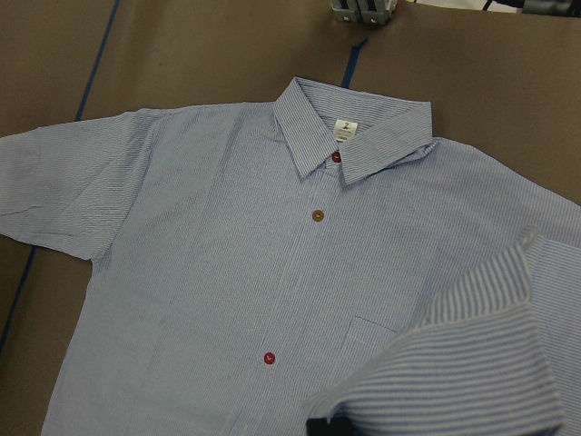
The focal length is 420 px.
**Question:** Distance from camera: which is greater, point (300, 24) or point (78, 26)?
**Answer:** point (78, 26)

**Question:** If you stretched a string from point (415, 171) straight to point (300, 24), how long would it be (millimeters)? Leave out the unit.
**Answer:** 241

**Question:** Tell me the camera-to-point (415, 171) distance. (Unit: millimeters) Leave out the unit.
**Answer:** 449

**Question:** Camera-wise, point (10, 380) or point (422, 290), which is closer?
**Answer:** point (422, 290)

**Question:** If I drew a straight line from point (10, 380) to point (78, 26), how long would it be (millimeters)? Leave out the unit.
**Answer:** 546

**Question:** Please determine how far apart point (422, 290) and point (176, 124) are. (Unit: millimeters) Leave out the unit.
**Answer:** 378

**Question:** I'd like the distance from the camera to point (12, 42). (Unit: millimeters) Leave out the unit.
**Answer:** 720

